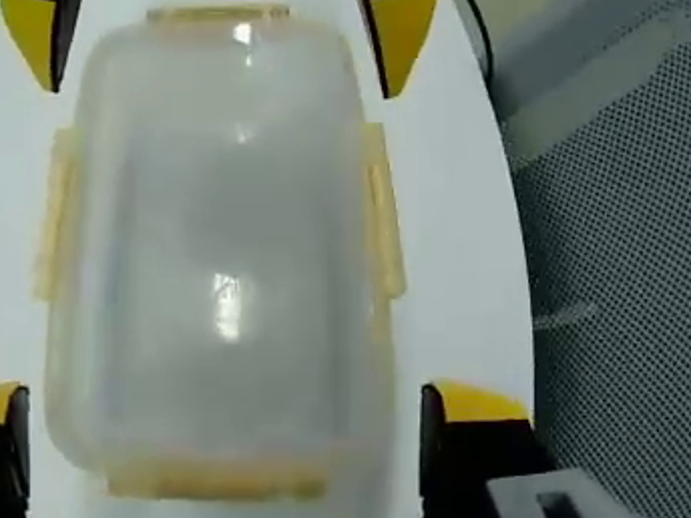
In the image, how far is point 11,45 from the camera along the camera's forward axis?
199mm

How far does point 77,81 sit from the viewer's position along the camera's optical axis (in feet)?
0.668

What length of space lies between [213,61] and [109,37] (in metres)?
0.077

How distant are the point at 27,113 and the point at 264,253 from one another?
0.170 meters

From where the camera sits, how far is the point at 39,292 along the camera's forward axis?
0.172m

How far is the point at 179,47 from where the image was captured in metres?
0.223

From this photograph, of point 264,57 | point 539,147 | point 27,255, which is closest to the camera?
point 27,255

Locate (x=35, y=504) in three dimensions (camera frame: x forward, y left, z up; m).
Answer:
(0.145, 0.141, -0.134)

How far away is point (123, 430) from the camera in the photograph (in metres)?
0.168

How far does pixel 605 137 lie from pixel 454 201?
0.358ft

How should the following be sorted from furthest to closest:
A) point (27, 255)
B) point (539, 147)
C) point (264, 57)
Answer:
point (539, 147) > point (264, 57) > point (27, 255)

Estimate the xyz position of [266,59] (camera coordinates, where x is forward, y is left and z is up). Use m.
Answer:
(0.233, 0.045, 0.120)

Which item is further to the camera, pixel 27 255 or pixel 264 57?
pixel 264 57

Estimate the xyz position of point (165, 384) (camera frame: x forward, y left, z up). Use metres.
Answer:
(0.178, 0.079, -0.060)

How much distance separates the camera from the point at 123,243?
189 mm

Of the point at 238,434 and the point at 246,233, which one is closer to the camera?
the point at 238,434

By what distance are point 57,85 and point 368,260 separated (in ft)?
0.527

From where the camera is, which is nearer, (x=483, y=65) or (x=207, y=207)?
(x=207, y=207)

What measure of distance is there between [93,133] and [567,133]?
0.953 feet

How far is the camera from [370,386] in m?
0.198

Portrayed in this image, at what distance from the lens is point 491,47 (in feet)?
0.840

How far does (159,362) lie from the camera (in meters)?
0.180

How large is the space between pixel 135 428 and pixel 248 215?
4.65 inches
